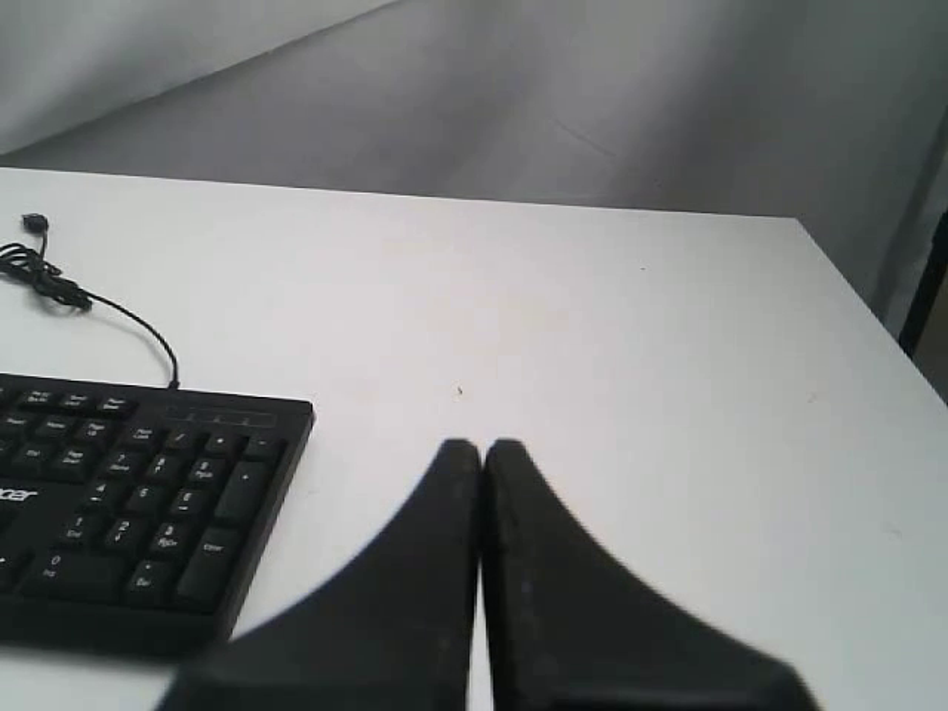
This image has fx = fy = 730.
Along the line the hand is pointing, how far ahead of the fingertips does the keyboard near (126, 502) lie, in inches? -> Around 6.8 in
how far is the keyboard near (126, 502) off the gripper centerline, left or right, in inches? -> Left by 5.9 in
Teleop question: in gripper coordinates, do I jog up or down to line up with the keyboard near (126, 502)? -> Down
